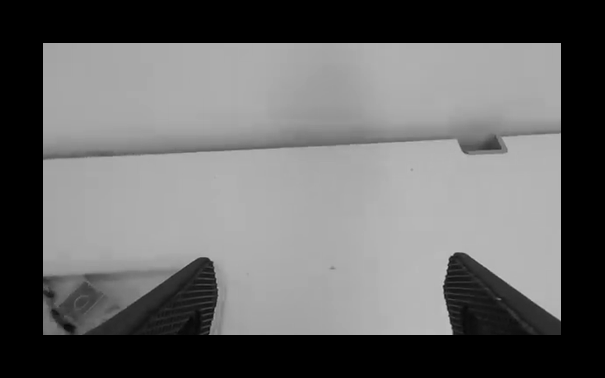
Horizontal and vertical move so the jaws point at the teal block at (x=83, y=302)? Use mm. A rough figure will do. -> 245 left, 211 down
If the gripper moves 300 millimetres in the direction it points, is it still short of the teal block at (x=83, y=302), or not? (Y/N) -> N
